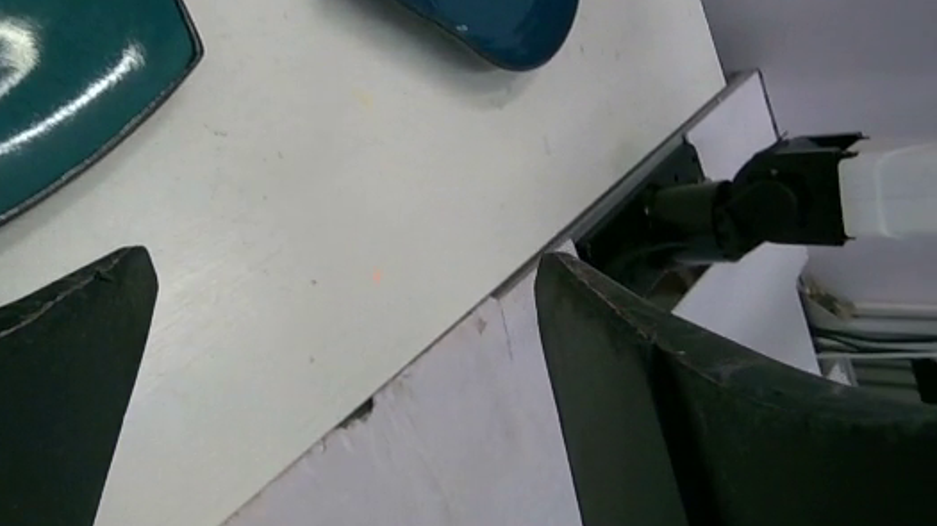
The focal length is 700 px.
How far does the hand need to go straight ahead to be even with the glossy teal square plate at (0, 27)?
Approx. 121 mm.

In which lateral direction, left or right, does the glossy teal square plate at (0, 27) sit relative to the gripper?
Left.

